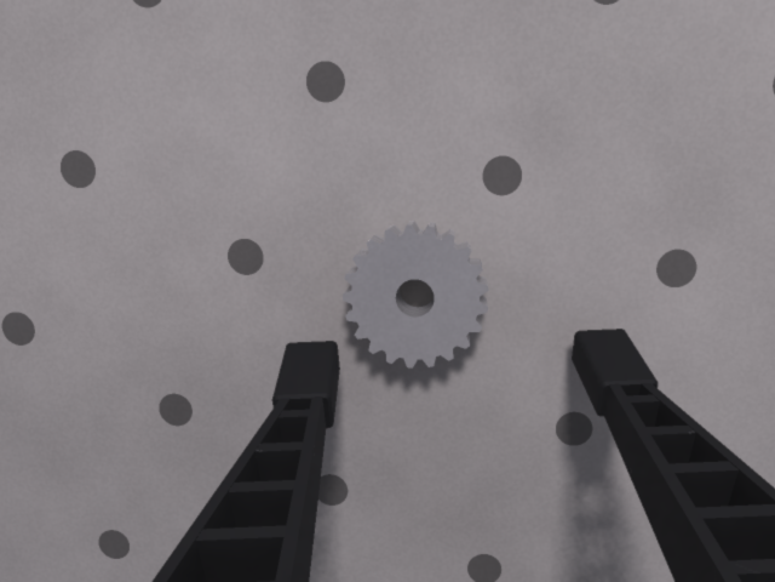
> what depth is the gear at
In inches, please.
Roughly 4.5 inches.
> Is pixel [223, 32] positioned to the left or right of the gripper in this frame?
Left.
> Give the distance from the end effector fingertips to pixel [154, 100]. In inches, please.
Roughly 2.9 inches.
> The gear, left or right of the fingertips, and how much? In inches, please.
0.4 inches left.
